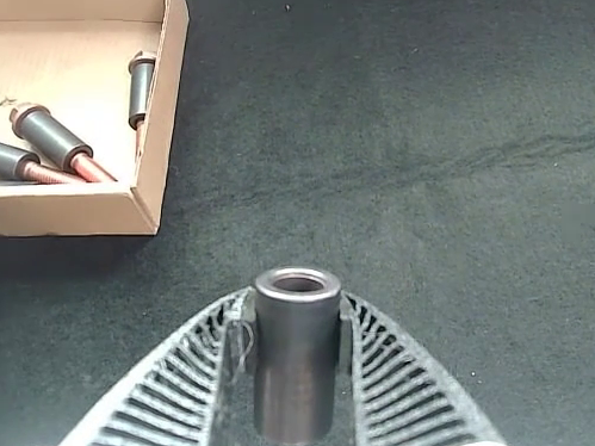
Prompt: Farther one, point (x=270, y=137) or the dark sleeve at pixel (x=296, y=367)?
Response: Point (x=270, y=137) is the more distant one.

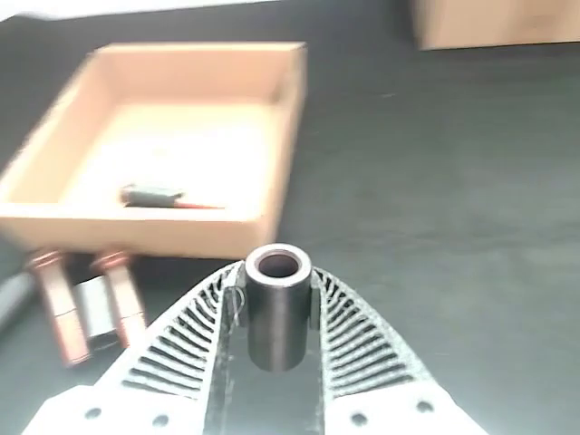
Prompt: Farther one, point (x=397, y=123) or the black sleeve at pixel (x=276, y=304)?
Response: Point (x=397, y=123) is the more distant one.

